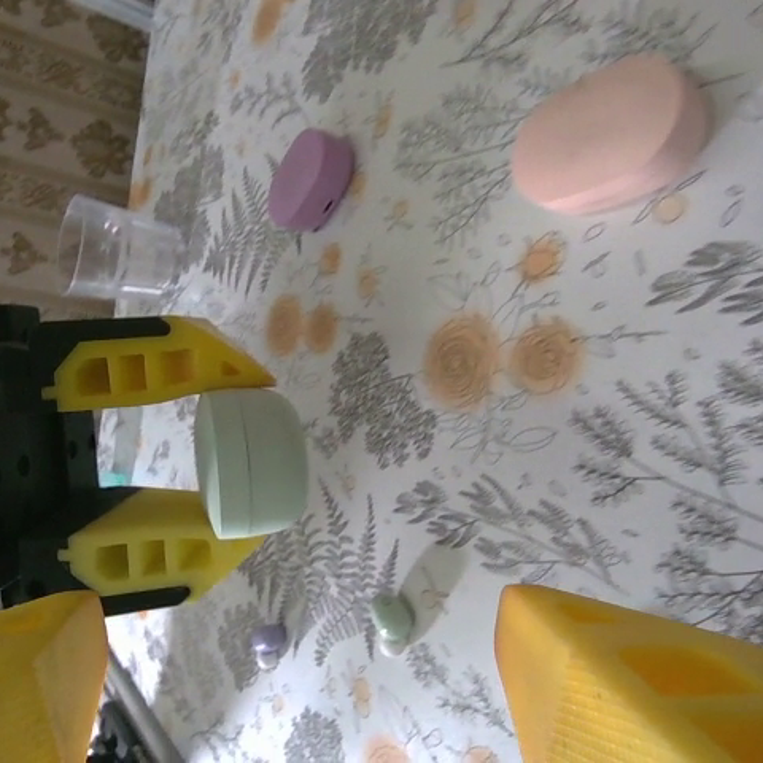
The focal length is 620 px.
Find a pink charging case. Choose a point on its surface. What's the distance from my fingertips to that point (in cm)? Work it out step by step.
Where the fingertips would meet: at (301, 617), depth ≈ 9.3 cm
Pink charging case: at (623, 131), depth ≈ 18.9 cm
Ahead = object depth - fingertip depth = 18.9 - 9.3 = 9.6 cm
Right of the fingertips ≈ 10.0 cm
Down from the fingertips ≈ -11.3 cm
Straight-line distance = sqrt(ahead^2 + right^2 + down^2) = sqrt(9.6^2 + 10.0^2 + (-11.3)^2) = 17.9 cm
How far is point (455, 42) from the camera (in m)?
0.29
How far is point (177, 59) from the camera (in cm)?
60.0
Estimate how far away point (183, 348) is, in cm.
18.0
